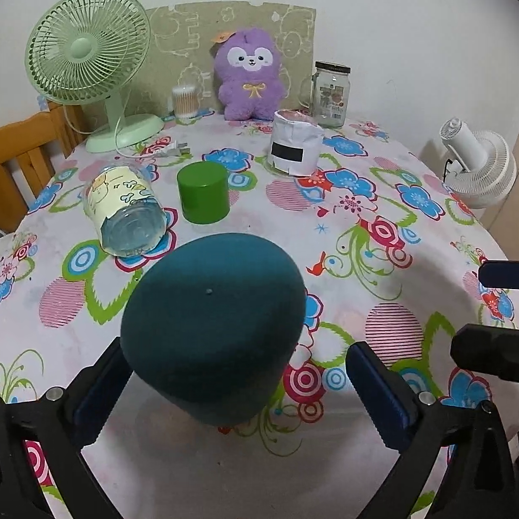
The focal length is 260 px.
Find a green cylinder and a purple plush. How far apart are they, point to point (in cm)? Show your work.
Green cylinder: pixel (202, 182), depth ≈ 22.9 cm
Purple plush: pixel (248, 59), depth ≈ 39.2 cm
Offset across the image ≈ 33.7 cm
Depth offset = 39.2 − 22.9 = 16.3 cm
Total distance = √(offset across the image² + depth offset²) = √(33.7² + 16.3²) = 37.4 cm
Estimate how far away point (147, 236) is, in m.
0.224
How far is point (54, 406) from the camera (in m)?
0.056
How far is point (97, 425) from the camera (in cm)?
6.7
